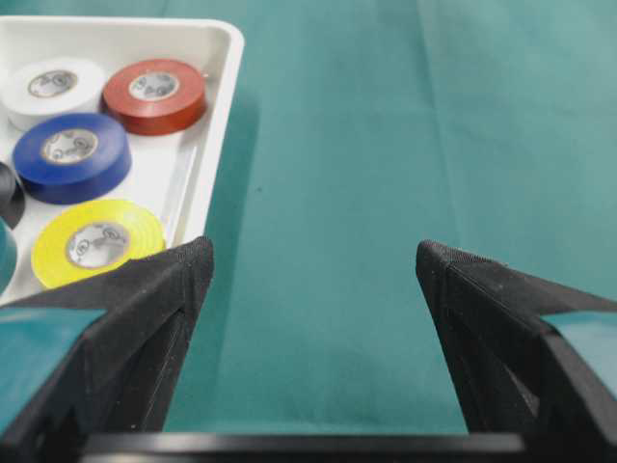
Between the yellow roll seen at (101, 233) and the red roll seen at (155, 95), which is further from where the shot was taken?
Out of the red roll seen at (155, 95) and the yellow roll seen at (101, 233), the one further from the camera is the red roll.
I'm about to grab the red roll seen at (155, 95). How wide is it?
From the image, the width of the red roll seen at (155, 95) is estimated at 75 millimeters.
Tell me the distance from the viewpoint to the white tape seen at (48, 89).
The image puts the white tape seen at (48, 89) at a depth of 474 millimeters.
